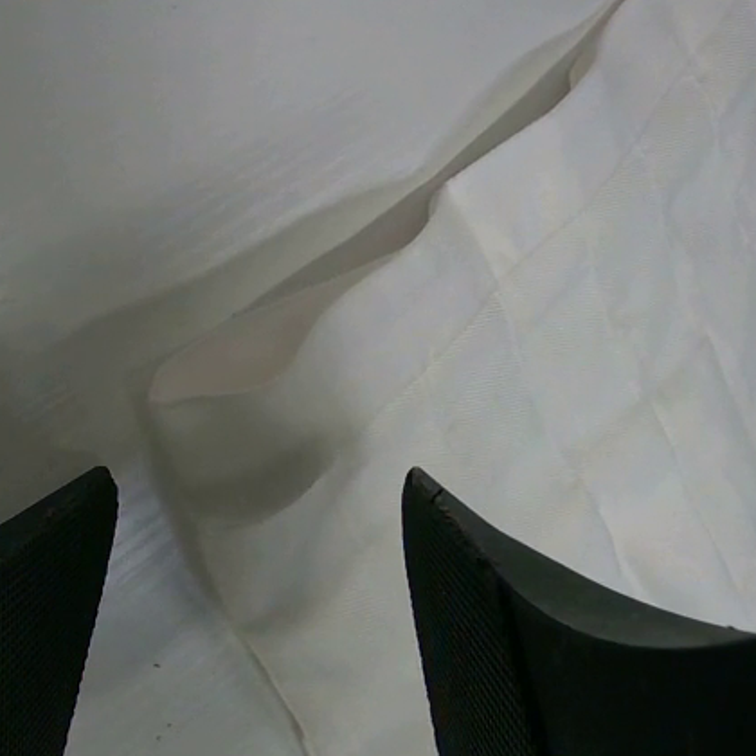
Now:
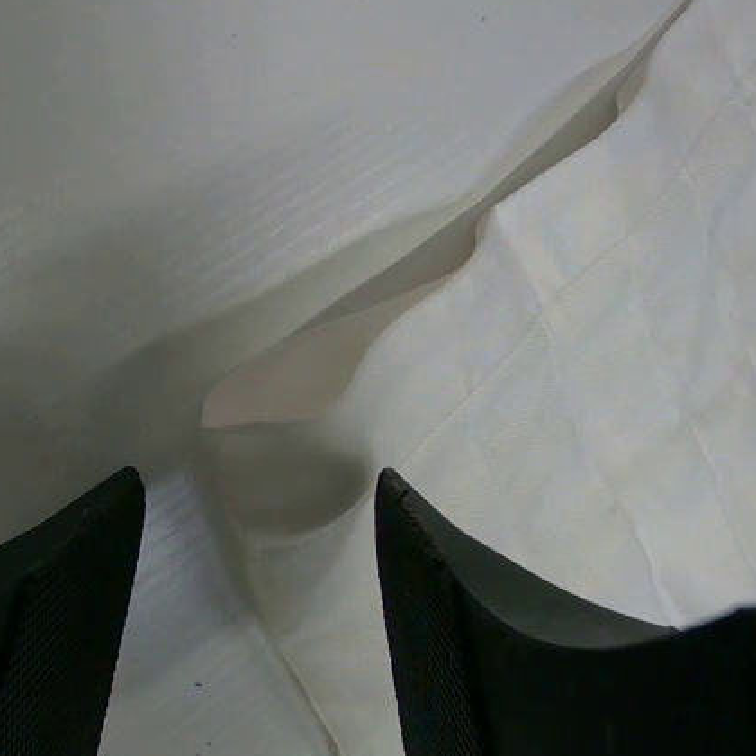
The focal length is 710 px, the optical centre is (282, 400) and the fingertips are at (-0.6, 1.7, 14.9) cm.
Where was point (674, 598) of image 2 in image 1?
[639, 576]
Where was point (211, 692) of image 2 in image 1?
[170, 672]
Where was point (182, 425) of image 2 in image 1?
[129, 400]
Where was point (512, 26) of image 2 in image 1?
[461, 1]
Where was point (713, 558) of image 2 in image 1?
[676, 535]
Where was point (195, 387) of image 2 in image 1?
[142, 363]
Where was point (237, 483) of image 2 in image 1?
[184, 457]
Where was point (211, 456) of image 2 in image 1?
[159, 429]
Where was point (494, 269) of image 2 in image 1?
[447, 242]
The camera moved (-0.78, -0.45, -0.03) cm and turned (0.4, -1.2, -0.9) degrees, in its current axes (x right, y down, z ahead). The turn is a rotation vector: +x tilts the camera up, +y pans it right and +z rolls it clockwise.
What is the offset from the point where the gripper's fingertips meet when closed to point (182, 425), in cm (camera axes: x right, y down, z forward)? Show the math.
In image 1: (129, 400)
Lens distortion: small
With the camera's turn undone = (129, 400) rotated by (-0.4, 1.2, 0.9) degrees = (144, 403)
Disparity in x = 144 - 182 = -38 px
Pixels from centre = 144 - 282 = -138 px
Depth = (focal length * move right - pixels from centre * move ahead) / disparity = (710 * (-0.78) - (-138) * (-0.03)) / (-38) = (-553.8 - 4.14) / (-38) = -557.94 / (-38) = 14.7 cm
Right of the camera = (x - centre x) * depth / focal length = (182 - 282) * 14.7 / 710 = -2.1 cm
Down from the camera = (y - centre y) * depth / focal length = (425 - 400) * 14.7 / 710 = 0.5 cm
Offset = (right, down, depth) - fingertips = (-2.1, 0.5, 14.7) - (-0.6, 1.7, 14.9) = (-1.5, -1.2, -0.2) cm
Between the fingers? maybe
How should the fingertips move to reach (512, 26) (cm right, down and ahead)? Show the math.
In image 1: (461, 1)
Lens distortion: small
With the camera's turn undone = (461, 1) rotated by (-0.4, 1.2, 0.9) degrees = (482, 8)
Disparity in x = 482 - 512 = -30 px
Pixels from centre = 482 - 282 = 200 px
Depth = (focal length * move right - pixels from centre * move ahead) / disparity = (710 * (-0.78) - 200 * (-0.03)) / (-30) = (-553.8 - (-6)) / (-30) = -547.8 / (-30) = 18.3 cm
Right of the camera ~ 6.0 cm
Down from the camera ~ -9.8 cm
Offset = (right, down, depth) - fingertips = (6.0, -9.8, 18.3) - (-0.6, 1.7, 14.9) = (6.6, -11.5, 3.4) cm
Between the fingers? no
